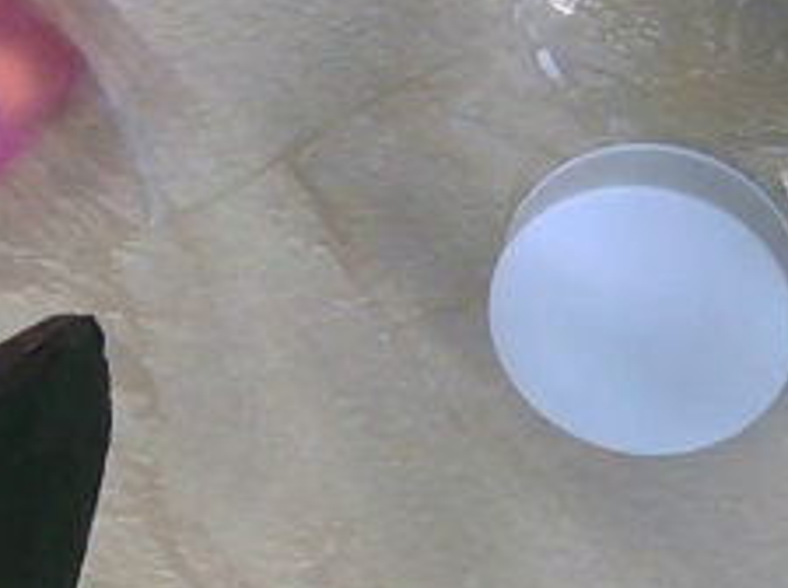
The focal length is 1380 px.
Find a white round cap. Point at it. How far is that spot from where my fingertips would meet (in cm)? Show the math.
Where the fingertips would meet: pixel (505, 345), depth ≈ 14.9 cm
White round cap: pixel (649, 278), depth ≈ 16.7 cm
Ahead = object depth - fingertip depth = 16.7 - 14.9 = 1.8 cm
Right of the fingertips ≈ 1.7 cm
Down from the fingertips ≈ -0.6 cm
Distance = √(ahead² + right² + down²) = √(1.8² + 1.7² + (-0.6)²) = 2.5 cm
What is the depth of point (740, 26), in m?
0.164
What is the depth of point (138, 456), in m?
0.211
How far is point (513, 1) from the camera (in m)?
0.168
